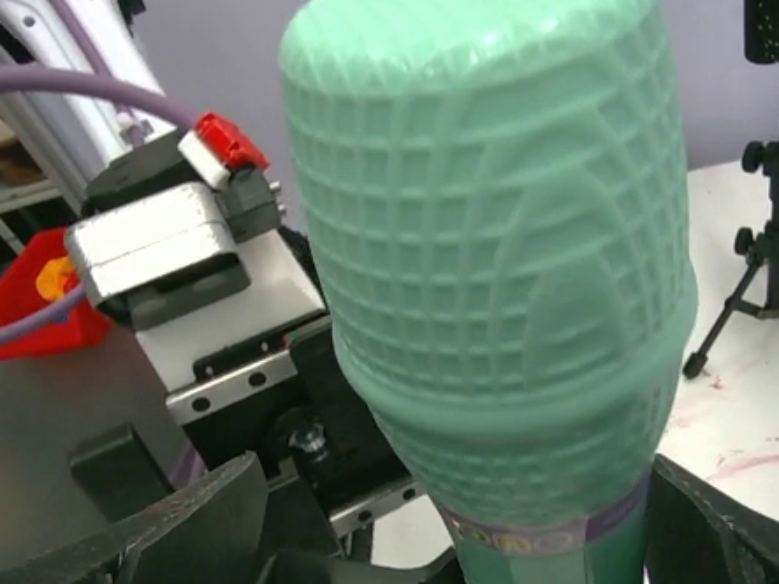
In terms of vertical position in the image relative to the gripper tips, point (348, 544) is further down.
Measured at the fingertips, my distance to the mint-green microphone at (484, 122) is 0.094 m.
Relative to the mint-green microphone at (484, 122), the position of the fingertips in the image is lower.
